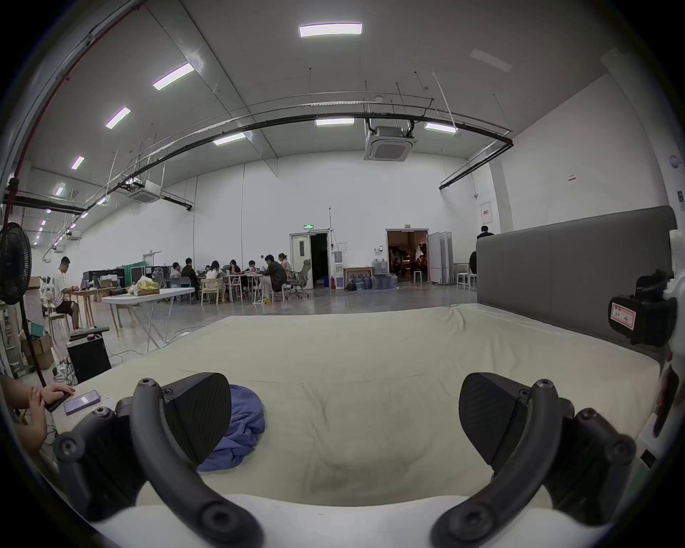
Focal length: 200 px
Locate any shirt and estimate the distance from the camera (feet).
[241, 426], 0.9 ft
